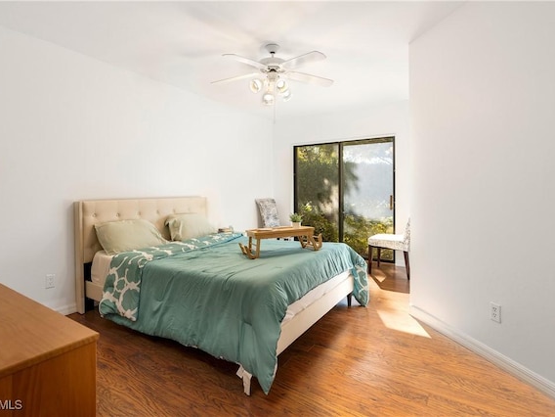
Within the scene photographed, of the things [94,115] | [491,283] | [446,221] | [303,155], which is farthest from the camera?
[303,155]

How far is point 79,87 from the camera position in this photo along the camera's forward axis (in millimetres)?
3164

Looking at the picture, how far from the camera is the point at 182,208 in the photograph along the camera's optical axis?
4152mm

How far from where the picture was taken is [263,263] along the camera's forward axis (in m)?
2.55

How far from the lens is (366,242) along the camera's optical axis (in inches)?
218

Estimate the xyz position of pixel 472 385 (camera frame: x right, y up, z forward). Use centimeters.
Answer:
(120, -109, 205)

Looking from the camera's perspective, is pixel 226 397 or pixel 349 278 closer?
pixel 226 397

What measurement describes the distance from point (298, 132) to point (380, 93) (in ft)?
5.96

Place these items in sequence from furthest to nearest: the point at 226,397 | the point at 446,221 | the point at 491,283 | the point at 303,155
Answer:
the point at 303,155 > the point at 446,221 > the point at 491,283 > the point at 226,397

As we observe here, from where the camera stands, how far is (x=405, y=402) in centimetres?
188

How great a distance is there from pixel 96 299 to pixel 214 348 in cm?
163

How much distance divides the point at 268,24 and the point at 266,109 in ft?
9.35

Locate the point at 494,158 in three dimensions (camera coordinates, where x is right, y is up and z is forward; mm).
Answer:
(1502, 348, 2309)

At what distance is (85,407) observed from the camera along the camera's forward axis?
0.72 m

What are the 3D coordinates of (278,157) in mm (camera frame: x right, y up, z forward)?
(23, 989, 6300)

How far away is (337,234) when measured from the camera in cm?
580

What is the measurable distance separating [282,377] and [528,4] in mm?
2791

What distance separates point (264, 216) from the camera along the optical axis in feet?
19.0

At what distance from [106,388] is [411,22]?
3474 millimetres

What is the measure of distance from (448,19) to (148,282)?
10.5ft

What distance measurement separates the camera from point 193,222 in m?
3.93

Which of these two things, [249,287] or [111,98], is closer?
[249,287]
